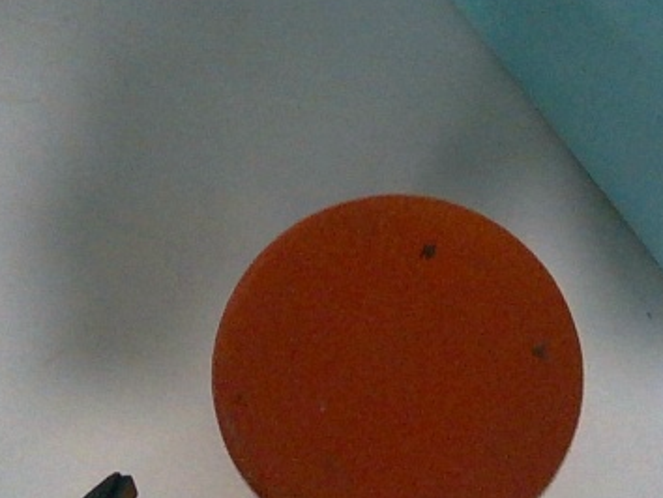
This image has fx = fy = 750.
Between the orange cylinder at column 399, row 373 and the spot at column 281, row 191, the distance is 9.6 centimetres.
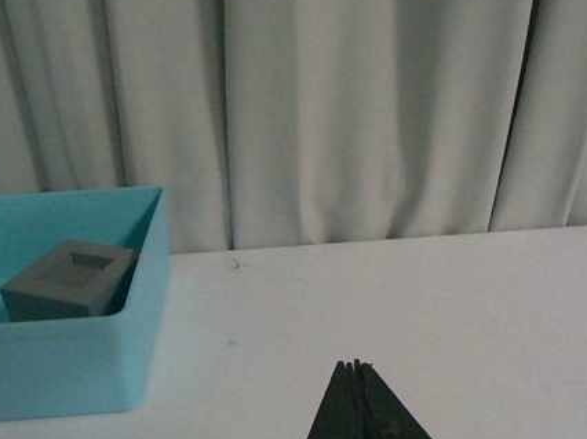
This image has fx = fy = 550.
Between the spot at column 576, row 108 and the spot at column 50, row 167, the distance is 58.1 centimetres.
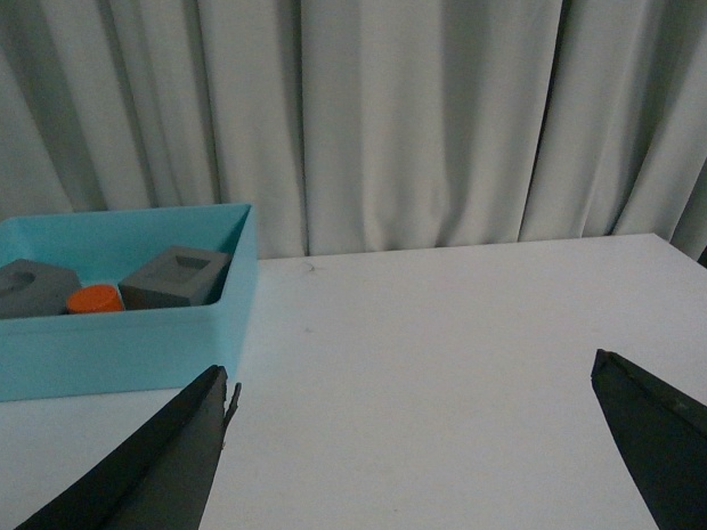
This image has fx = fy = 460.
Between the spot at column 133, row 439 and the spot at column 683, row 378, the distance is 53.4 centimetres.
